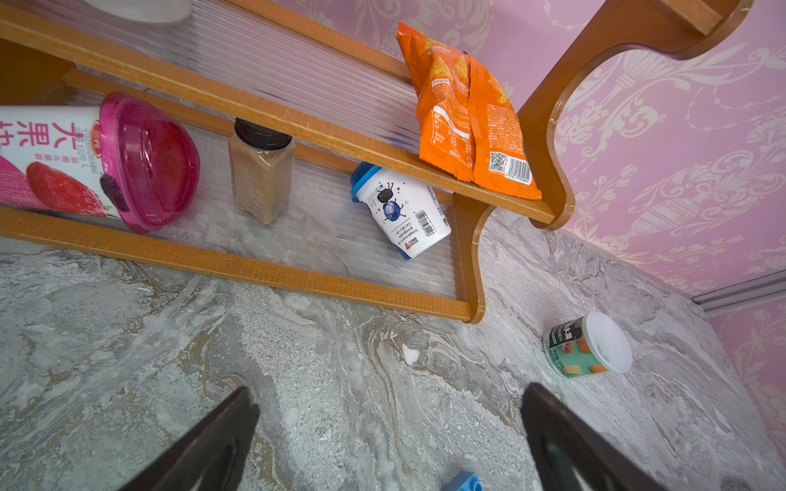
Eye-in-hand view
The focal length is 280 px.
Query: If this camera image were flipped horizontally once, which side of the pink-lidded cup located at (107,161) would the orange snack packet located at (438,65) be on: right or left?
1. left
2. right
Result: 1.
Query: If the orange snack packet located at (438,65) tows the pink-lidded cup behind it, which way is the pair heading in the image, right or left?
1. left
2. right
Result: 2.
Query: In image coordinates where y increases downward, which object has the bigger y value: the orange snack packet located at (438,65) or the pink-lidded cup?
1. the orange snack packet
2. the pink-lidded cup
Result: 2.
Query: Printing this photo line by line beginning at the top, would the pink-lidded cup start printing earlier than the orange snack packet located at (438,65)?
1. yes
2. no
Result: 2.
